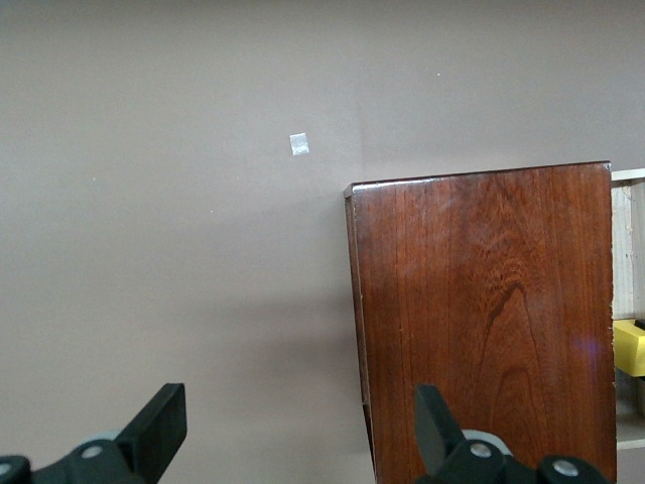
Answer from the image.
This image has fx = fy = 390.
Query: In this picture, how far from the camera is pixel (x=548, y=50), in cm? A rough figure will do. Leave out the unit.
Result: 56
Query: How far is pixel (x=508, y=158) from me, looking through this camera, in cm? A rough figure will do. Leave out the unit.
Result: 58
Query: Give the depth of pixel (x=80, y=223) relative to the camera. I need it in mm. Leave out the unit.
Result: 584
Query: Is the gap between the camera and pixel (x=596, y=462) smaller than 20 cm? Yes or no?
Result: No.
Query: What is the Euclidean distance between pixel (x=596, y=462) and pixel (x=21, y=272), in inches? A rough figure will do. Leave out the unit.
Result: 31
